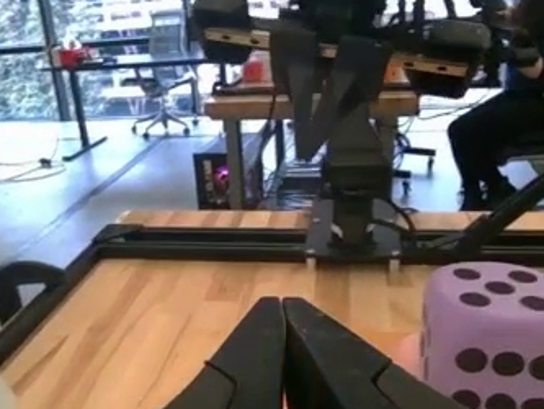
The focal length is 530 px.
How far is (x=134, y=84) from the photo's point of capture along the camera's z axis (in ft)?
15.478

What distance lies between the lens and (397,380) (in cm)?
7.1

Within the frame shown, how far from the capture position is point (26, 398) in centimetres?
48.6

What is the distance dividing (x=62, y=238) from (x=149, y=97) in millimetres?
2168

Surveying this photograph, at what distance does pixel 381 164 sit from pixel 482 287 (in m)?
0.350

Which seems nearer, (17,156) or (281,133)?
(281,133)

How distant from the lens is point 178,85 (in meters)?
4.681

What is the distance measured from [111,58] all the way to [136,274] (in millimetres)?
4292

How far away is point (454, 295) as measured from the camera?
32.1 centimetres

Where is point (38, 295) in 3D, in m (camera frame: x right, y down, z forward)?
(-0.293, 0.113, 0.640)

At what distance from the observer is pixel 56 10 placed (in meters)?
4.516

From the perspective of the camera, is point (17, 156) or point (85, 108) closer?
point (17, 156)

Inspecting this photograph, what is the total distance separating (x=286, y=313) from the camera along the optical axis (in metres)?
0.097

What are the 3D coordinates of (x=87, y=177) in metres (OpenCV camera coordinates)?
(-1.391, -0.202, 3.901)

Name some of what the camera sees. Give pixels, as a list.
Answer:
- seated person (536, 36)

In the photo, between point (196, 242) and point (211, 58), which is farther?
point (196, 242)

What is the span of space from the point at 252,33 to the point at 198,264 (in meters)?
0.441

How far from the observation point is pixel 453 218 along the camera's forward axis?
84.1cm
